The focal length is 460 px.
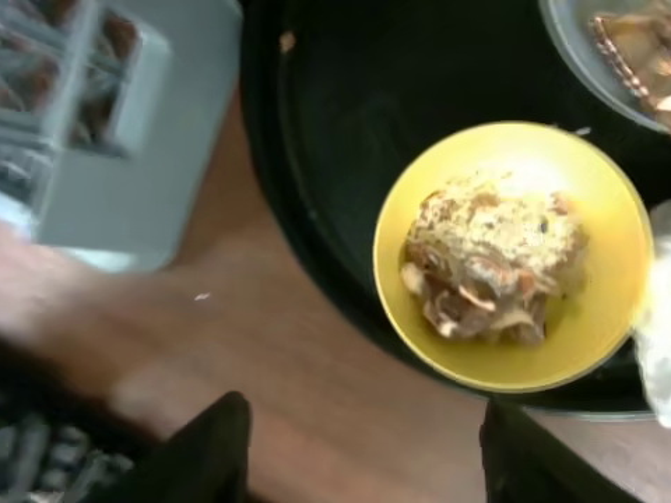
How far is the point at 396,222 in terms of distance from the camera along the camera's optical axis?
0.22 metres

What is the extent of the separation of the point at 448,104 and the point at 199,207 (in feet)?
0.54

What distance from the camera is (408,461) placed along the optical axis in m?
0.27

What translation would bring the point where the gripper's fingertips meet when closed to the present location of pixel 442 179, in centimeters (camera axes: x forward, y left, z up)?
(12.9, -4.8, 7.1)

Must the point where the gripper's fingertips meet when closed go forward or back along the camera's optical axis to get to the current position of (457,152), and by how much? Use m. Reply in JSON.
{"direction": "forward", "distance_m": 0.115}

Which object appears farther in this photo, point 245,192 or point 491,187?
point 245,192

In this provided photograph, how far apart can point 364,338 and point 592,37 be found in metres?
0.20

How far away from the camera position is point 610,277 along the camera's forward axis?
202 millimetres

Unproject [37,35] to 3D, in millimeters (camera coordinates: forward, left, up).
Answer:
(225, 143, 104)

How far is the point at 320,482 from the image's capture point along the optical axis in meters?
0.28

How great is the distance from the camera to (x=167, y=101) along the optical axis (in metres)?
0.24

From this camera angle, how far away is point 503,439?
78 mm

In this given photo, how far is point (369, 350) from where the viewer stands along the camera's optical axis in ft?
0.89

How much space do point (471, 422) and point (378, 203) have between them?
0.453 feet

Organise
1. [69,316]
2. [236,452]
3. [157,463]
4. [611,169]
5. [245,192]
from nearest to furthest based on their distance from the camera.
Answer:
1. [157,463]
2. [236,452]
3. [611,169]
4. [245,192]
5. [69,316]

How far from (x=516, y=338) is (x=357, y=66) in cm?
17.4

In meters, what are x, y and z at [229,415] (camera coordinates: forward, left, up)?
(0.084, 0.019, -0.030)

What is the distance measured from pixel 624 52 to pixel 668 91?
0.03m

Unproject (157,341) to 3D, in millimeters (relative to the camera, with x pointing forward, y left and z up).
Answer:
(307, 117, -60)

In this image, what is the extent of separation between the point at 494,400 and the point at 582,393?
45mm

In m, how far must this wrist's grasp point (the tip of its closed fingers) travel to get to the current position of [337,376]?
0.19

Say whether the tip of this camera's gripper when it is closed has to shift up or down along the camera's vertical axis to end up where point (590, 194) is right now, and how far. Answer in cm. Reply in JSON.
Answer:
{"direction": "up", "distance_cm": 6.1}

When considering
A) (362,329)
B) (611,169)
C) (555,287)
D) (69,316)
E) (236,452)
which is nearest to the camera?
(236,452)

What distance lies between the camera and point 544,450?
66 mm

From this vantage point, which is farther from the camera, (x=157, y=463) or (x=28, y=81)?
(x=28, y=81)

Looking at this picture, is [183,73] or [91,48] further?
[183,73]

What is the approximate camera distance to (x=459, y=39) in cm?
24.5
